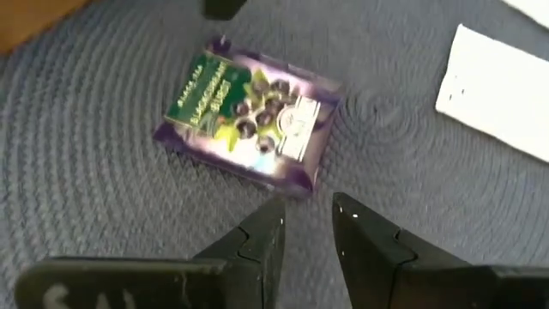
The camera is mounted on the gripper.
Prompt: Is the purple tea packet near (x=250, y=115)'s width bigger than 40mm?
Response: yes

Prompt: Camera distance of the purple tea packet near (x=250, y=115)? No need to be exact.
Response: 138mm

